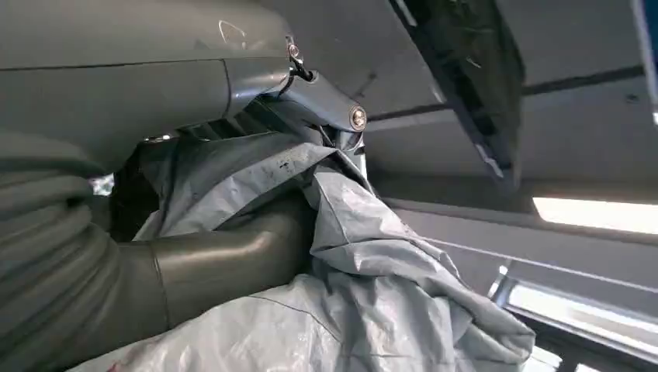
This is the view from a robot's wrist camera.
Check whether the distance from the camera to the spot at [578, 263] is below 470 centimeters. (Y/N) Y.
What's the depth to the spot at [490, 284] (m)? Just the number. 2.88
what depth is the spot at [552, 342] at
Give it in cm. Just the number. 241
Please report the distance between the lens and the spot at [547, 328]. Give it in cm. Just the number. 248
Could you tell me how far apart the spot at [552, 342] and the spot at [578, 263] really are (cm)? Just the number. 65
